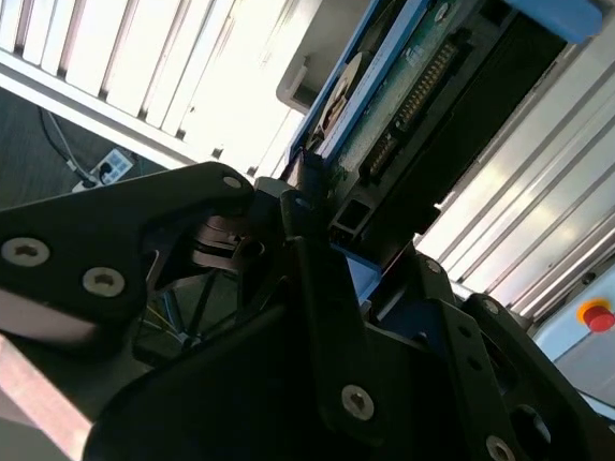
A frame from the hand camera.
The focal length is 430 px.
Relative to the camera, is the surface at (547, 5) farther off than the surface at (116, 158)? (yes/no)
no
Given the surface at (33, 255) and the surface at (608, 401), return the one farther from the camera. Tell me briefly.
Probably the surface at (608, 401).
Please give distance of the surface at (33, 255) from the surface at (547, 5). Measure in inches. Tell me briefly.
It comes to 4.4 inches.
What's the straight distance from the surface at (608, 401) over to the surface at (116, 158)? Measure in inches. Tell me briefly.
They're about 53.1 inches apart.
